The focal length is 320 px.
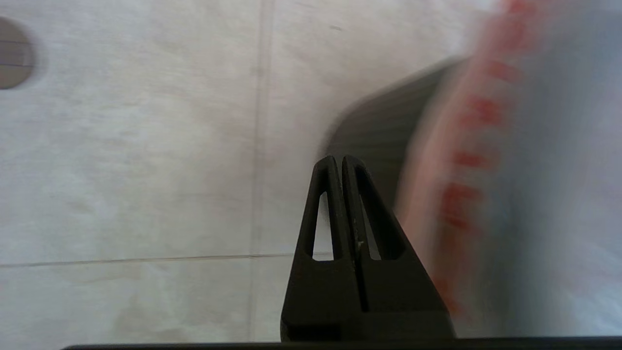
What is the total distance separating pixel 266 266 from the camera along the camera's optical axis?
1.147 ft

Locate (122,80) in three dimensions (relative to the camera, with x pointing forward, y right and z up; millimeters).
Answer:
(291, -174, 91)

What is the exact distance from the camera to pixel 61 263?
29.3 cm

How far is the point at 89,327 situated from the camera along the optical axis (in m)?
0.305

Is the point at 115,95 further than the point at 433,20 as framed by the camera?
No

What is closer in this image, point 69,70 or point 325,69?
point 69,70

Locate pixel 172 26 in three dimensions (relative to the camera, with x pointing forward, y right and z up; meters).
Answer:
(0.300, -0.132, 0.146)

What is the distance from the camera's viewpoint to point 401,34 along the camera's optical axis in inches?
14.54

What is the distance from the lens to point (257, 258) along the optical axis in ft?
1.135

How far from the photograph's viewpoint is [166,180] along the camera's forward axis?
0.311m

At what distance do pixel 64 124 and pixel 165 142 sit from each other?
8.4 cm

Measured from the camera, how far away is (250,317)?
350 millimetres

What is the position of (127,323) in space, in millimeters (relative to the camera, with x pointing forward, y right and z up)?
(314, -184, -145)

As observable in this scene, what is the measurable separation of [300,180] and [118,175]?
7.03 inches

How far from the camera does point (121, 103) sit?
0.293 m

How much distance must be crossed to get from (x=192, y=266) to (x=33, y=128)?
0.188 meters

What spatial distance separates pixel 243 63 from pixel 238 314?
267 millimetres

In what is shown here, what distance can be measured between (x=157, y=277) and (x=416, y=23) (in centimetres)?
40.2

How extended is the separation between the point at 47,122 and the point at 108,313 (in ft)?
0.614

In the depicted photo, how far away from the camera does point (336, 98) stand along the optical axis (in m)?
0.354
